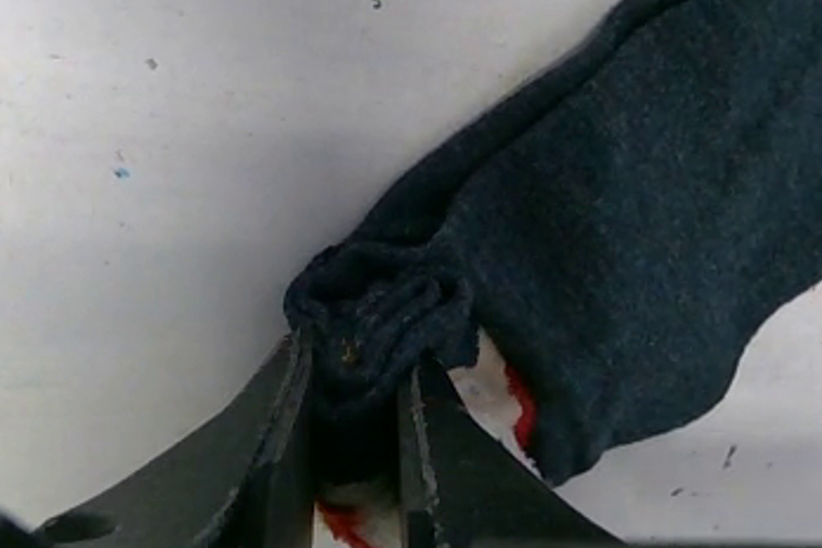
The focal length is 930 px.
1. Along the tool's pointing axis, how far past the tip is the short dark teal fabric sock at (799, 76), in cm? A rough figure will do. Write numbers in words.
five centimetres
2. Estimate the left/right move needed to align the gripper with the short dark teal fabric sock. (Unit: cm) A rough figure will do. Write numbers in words.
eight centimetres to the right
